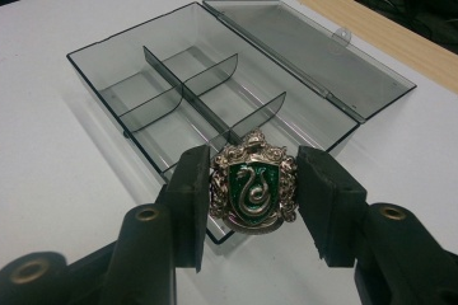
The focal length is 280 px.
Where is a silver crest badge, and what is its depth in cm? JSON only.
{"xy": [253, 174], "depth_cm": 8.5}
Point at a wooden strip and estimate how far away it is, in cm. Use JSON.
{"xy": [447, 67], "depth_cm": 28.0}
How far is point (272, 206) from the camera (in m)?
0.088
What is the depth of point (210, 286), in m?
0.166
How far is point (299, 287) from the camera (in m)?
0.166
